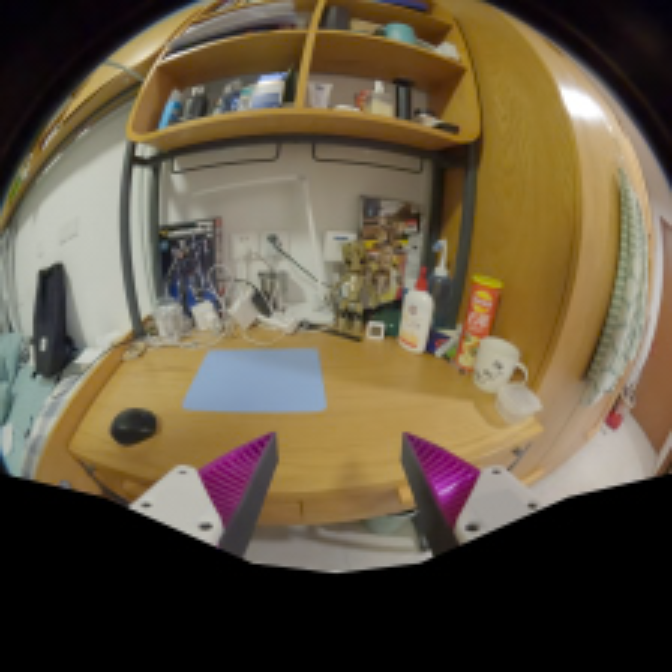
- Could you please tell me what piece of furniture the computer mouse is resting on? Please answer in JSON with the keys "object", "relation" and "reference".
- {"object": "computer mouse", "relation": "on", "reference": "desk"}
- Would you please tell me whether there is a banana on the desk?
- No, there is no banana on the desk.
- What's the depth to pixel [511, 148]?
- Roughly 35.9 cm.
- From where this photo was taken, how far away is pixel [364, 394]?
- Roughly 47.6 cm.
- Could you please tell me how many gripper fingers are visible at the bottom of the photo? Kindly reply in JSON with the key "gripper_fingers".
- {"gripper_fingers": 2}
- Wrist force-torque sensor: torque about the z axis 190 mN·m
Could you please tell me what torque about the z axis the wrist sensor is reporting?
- The wrist sensor is reporting a torque of 190 mN·m about the z axis.
